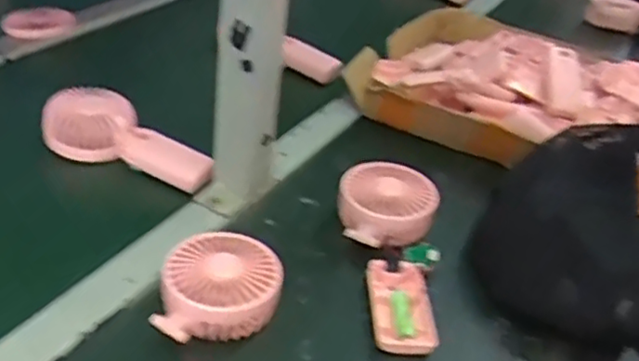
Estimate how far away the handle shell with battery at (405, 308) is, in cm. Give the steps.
Edges: (400, 261), (413, 355)
Real span ≈ 7.8 cm
Span in the image = √((413 − 400)² + (355 − 261)²) = 95 px
Focal length ≈ 670 px
Depth = focal length × real span / span in the image = 670 × 7.8 / 95 = 55.0 cm
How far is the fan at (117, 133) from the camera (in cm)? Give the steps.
Edges: (42, 111), (213, 160)
Real span ≈ 17.7 cm
Span in the image = √((213 − 42)² + (160 − 111)²) = 178 px
Depth = focal length × real span / span in the image = 670 × 17.7 / 178 = 66.6 cm
